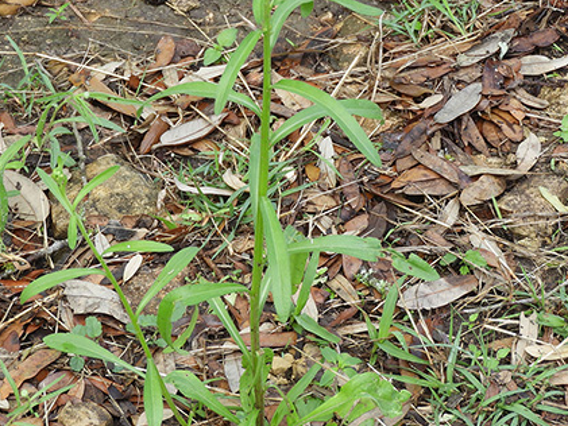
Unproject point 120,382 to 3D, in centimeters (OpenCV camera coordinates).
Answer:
(-56, 58, 265)

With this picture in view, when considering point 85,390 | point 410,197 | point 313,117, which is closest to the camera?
point 313,117

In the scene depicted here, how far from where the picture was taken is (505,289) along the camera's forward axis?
2.85 m

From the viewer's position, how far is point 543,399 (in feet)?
8.69

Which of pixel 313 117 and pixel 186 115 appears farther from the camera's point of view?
pixel 186 115

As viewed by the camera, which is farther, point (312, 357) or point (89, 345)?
point (312, 357)

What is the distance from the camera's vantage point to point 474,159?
316 cm

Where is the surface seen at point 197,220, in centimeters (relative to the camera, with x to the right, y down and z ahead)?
(-33, 3, 299)

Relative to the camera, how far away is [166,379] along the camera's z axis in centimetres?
240

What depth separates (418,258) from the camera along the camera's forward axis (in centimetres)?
269

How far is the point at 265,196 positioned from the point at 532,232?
4.64 ft

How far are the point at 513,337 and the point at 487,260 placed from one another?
0.30 m

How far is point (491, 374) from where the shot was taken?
2.69 m

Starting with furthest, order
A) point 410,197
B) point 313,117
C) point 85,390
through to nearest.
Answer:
point 410,197 → point 85,390 → point 313,117

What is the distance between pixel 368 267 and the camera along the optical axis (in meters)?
2.94

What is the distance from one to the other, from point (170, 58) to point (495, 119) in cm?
141

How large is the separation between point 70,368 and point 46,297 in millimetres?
304

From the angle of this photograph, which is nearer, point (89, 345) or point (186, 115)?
point (89, 345)

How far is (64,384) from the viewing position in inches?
104

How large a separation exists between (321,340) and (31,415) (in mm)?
1010

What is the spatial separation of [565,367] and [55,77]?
2.34 m

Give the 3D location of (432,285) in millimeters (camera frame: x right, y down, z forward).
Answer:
(540, 263, 2861)

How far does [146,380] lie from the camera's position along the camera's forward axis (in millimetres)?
2106
